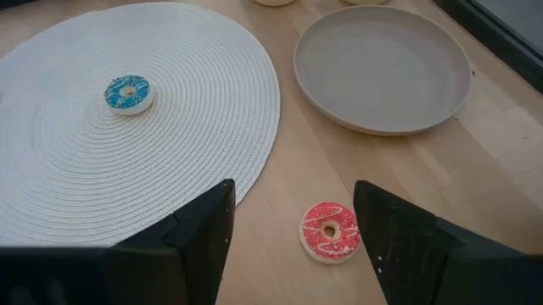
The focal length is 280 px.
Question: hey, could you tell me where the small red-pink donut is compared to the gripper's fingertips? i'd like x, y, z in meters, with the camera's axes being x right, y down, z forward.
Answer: [0.036, 0.056, 0.102]

